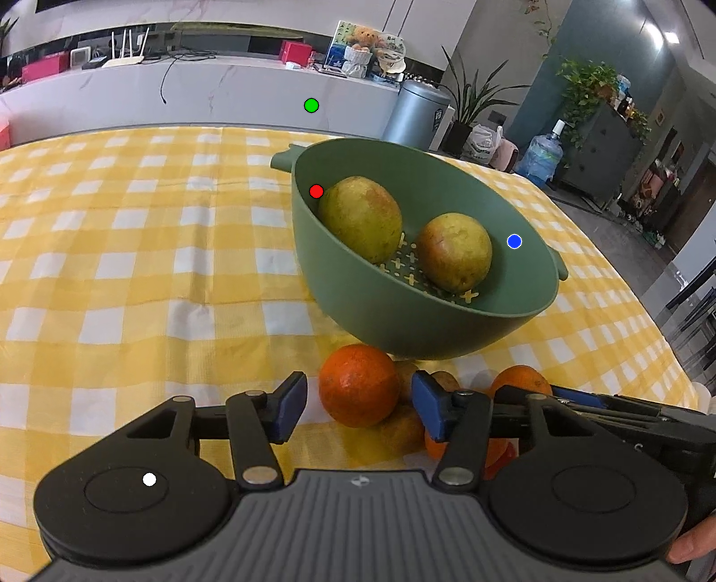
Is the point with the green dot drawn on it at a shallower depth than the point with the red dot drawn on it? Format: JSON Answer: {"answer": false}
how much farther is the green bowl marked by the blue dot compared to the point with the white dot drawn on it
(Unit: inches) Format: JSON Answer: {"answer_in": 8.2}
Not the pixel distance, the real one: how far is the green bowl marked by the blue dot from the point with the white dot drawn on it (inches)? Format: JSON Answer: {"answer_in": 11.2}
